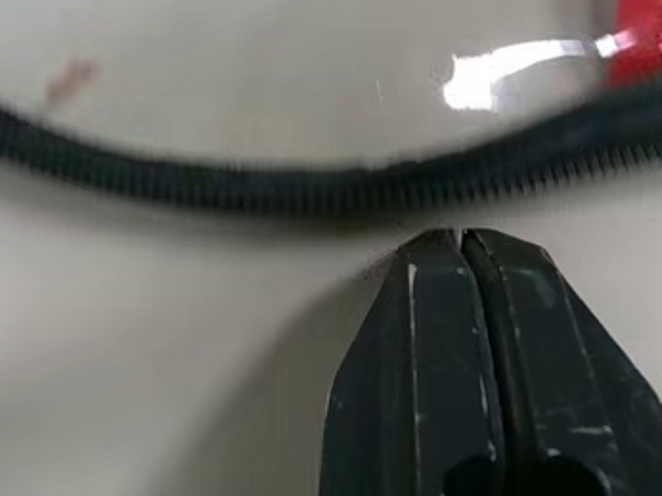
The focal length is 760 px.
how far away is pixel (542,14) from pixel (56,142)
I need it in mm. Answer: About 73mm apart.
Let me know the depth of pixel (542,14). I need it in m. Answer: It's roughly 0.111m from the lens.
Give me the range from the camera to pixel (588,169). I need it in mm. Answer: Looks like 97mm.
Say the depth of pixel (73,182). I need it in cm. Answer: Maybe 10.2cm.
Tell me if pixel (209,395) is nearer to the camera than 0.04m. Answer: No.
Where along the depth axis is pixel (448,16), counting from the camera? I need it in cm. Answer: 11.3cm.
